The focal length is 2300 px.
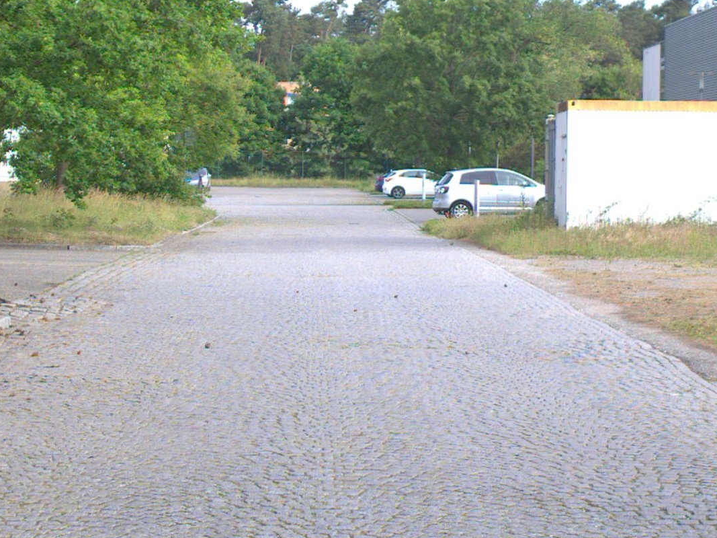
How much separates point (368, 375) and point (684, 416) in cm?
316

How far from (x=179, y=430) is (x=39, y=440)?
2.91ft

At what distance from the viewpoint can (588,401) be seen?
51.2 feet

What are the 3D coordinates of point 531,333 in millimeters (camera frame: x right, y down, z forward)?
(1612, 598, 21584)

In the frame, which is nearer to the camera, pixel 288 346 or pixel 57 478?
pixel 57 478

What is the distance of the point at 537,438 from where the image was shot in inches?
526

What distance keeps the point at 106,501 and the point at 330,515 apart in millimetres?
1080

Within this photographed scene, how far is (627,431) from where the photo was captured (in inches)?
544

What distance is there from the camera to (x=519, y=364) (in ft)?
60.8

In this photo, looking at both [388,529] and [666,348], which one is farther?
[666,348]

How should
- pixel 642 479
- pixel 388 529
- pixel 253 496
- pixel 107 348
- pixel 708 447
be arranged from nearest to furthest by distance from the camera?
1. pixel 388 529
2. pixel 253 496
3. pixel 642 479
4. pixel 708 447
5. pixel 107 348

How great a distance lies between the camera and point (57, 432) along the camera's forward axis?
13469 millimetres

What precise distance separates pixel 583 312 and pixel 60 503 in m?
15.4

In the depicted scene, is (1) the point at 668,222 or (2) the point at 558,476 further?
(1) the point at 668,222

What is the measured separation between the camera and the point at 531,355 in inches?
757

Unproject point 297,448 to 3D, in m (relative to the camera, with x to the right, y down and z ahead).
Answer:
(-0.33, 0.98, 12.62)

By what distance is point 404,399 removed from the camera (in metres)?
15.4

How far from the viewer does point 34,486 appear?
439 inches

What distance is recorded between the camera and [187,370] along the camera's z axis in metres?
17.5

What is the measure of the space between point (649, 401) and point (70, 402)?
3914 millimetres

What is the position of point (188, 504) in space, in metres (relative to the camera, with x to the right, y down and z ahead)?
(-0.78, 1.07, 10.62)

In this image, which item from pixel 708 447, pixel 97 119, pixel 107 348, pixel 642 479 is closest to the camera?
pixel 642 479

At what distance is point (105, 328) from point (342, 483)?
11.3m
